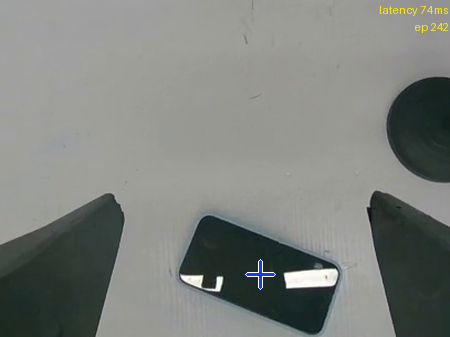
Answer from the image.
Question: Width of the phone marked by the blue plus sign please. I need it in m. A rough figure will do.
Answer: 0.07

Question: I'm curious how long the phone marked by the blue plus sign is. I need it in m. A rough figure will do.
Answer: 0.15

